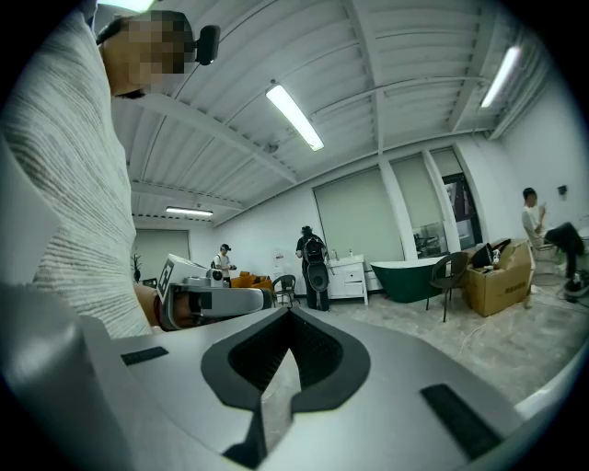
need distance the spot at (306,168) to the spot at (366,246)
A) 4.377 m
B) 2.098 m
B) 2.098 m
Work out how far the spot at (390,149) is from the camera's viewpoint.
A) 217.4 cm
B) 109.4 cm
A) 217.4 cm
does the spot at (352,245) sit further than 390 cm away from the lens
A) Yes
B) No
B) No
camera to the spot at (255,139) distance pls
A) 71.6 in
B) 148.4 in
A) 71.6 in
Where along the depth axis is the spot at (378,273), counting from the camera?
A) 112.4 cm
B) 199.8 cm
B) 199.8 cm
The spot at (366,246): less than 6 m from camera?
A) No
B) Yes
B) Yes
